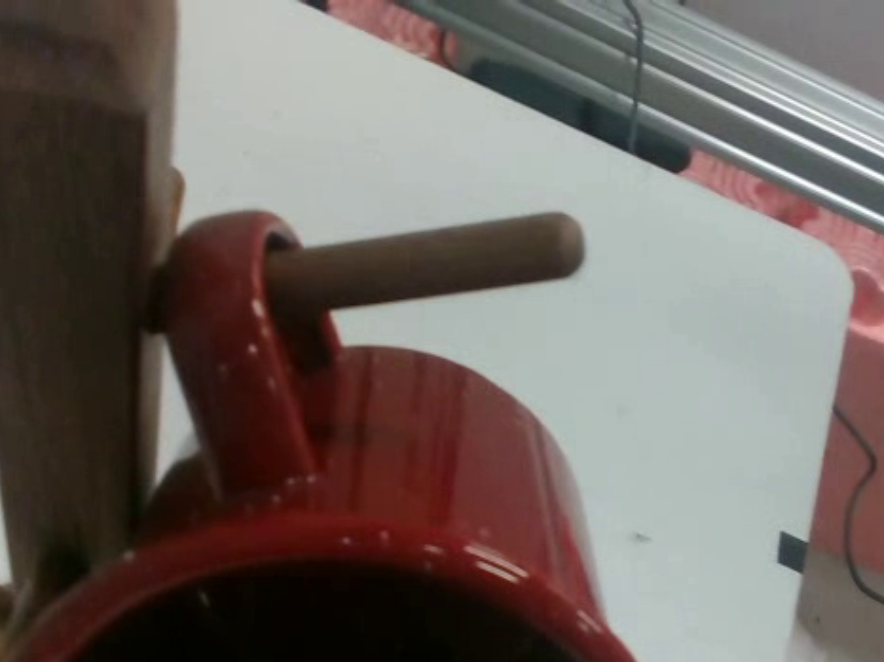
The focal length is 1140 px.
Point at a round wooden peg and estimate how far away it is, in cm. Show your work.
Pixel: (420, 262)
Edge pixels: (269, 287), (582, 242)
Apparent span = sqrt((582 - 269)^2 + (287 - 242)^2) = 316 px
Physical span: about 4.3 cm
Depth = focal length * physical span / apparent span = 1140 * 4.3 / 316 = 15.5 cm
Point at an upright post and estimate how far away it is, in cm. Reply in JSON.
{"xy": [50, 285], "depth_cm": 15.1}
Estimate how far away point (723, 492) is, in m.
0.53
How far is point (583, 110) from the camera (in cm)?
89.8
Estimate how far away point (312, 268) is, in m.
0.16
